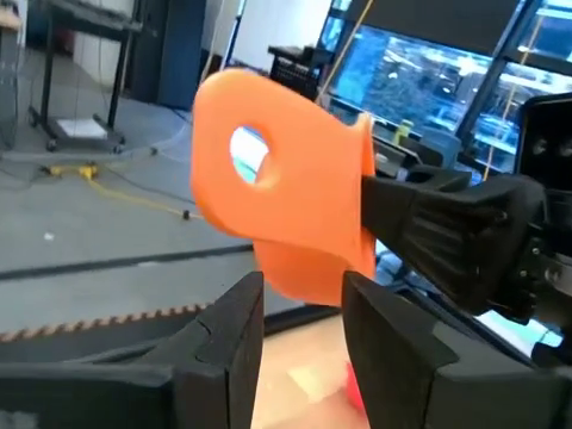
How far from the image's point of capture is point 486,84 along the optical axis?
3.34 meters

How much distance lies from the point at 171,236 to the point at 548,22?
10.699 feet

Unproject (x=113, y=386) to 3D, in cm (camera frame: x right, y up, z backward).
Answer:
(-1.6, -1.6, -3.4)

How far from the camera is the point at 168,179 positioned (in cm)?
304.2

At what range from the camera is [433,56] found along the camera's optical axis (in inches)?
140.56

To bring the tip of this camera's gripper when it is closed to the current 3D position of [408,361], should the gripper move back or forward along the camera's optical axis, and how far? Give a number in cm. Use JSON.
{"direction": "back", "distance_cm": 4.2}

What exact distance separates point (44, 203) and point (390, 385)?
8.180ft

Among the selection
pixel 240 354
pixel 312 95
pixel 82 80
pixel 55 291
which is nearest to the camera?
pixel 240 354

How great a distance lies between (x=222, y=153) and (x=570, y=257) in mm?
137

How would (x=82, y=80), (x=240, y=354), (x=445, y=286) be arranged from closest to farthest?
(x=240, y=354) < (x=445, y=286) < (x=82, y=80)

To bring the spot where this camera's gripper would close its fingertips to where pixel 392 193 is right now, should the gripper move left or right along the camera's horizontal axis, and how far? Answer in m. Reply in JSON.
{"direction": "right", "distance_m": 0.043}

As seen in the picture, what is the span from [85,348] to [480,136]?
3.38m

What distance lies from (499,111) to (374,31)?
1.41m

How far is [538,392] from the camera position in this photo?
4.0 centimetres

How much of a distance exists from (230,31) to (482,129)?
294.2 cm

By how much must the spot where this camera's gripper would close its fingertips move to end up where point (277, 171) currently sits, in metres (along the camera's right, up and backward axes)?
(-0.008, 0.037, -0.041)

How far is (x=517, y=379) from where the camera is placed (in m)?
0.04

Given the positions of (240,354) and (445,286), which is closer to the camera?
(240,354)

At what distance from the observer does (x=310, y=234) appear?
163 millimetres

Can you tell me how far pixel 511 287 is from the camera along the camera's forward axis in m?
0.16

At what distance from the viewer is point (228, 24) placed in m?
4.51

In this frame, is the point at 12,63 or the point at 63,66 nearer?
the point at 12,63

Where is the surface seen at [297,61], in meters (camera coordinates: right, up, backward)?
(0.065, 0.924, -2.340)

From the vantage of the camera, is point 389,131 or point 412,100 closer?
point 389,131

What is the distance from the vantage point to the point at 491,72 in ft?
10.88

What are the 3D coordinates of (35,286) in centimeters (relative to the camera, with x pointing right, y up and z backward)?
(-105.7, -30.4, -155.5)

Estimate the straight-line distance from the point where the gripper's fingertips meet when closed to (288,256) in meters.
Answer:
0.06
